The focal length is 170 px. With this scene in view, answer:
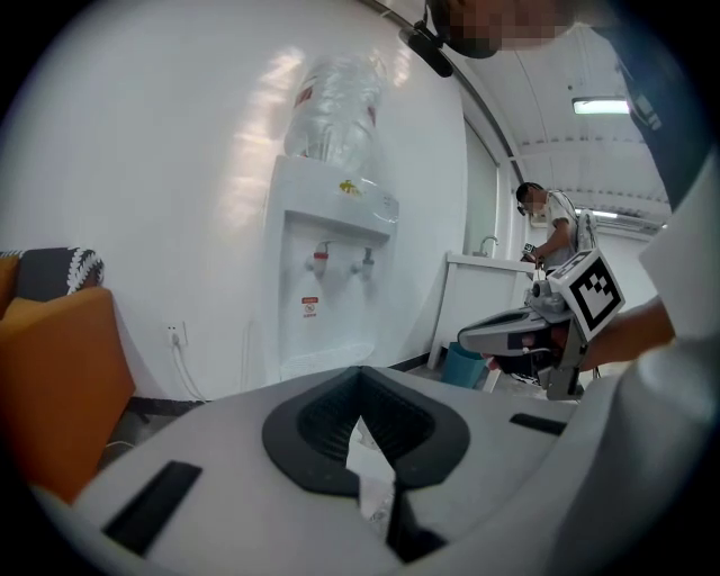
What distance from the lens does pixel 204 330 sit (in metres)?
0.417

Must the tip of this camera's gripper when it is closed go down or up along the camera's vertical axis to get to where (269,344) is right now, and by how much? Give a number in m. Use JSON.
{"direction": "down", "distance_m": 0.053}

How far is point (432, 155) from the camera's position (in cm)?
81.6

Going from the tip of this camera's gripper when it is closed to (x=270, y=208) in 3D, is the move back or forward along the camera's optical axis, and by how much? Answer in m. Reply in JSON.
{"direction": "forward", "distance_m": 0.127}

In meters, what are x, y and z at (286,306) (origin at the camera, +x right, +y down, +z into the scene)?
(-0.139, 0.042, 0.307)

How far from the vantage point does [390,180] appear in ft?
2.268

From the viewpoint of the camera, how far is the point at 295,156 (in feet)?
0.777

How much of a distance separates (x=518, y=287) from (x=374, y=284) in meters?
0.816

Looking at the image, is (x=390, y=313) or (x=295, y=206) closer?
(x=295, y=206)

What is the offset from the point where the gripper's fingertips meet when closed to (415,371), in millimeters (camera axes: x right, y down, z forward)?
(379, 547, 951)

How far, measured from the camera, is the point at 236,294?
1.524 feet

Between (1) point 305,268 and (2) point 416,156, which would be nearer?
(1) point 305,268

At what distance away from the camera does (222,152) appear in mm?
359

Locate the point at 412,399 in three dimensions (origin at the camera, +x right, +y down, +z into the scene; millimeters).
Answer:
(25, 54, 69)

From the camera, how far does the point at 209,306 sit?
422mm

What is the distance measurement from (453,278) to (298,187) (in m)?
1.029

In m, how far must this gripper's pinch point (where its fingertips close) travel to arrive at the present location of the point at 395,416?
0.041

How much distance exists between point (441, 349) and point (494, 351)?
113.6 cm

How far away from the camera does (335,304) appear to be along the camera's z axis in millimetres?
375

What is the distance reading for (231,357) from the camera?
47.1cm

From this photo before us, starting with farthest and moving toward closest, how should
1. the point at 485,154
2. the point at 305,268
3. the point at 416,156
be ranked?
1. the point at 485,154
2. the point at 416,156
3. the point at 305,268

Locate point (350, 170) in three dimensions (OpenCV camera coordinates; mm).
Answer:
(-23, -294, 388)

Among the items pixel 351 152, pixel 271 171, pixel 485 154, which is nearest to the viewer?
pixel 351 152

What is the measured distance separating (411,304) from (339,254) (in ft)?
2.143

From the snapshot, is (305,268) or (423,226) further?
(423,226)

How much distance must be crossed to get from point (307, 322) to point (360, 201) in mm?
270

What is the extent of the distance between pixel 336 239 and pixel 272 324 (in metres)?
0.208
